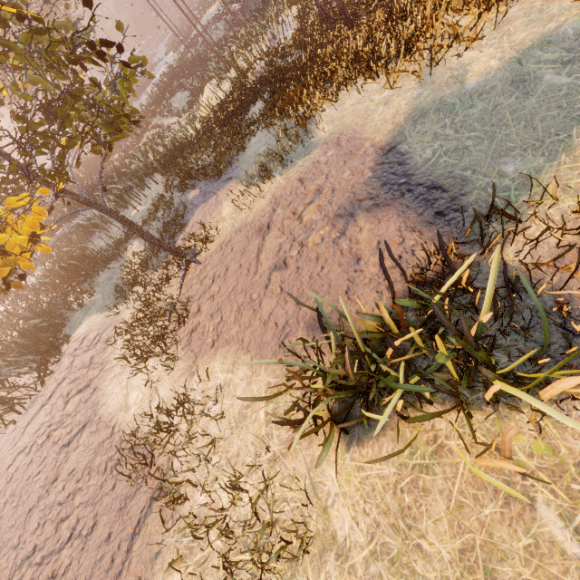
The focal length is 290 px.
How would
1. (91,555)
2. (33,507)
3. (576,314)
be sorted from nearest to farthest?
(576,314), (91,555), (33,507)

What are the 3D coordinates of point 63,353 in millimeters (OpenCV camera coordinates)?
(-6542, 1849, 8391)

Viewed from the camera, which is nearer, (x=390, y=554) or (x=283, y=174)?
(x=390, y=554)

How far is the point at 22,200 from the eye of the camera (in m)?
4.02

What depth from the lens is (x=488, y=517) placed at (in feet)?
7.98

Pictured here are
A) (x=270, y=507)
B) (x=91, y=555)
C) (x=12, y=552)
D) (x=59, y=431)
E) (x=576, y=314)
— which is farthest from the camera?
(x=59, y=431)

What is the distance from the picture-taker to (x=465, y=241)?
3.57 m

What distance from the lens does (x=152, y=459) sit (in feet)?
16.0

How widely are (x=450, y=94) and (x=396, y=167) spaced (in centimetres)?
146

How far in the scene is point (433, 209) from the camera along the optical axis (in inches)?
158

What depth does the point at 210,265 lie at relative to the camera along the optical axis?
7.13m

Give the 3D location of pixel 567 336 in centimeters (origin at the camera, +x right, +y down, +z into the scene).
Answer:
(251, 42, 262)

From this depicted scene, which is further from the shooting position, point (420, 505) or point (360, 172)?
point (360, 172)

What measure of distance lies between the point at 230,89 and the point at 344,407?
1750 centimetres

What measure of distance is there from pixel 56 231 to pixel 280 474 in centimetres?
2252

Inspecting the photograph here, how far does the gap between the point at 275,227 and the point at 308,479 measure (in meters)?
4.56

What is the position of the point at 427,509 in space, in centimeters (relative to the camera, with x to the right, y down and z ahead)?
(127, 204, 269)

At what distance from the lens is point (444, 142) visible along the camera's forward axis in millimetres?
4414

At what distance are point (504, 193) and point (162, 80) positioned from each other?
114 feet

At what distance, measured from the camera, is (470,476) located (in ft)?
8.57

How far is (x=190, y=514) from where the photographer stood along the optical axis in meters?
3.75

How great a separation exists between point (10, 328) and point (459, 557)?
1700cm
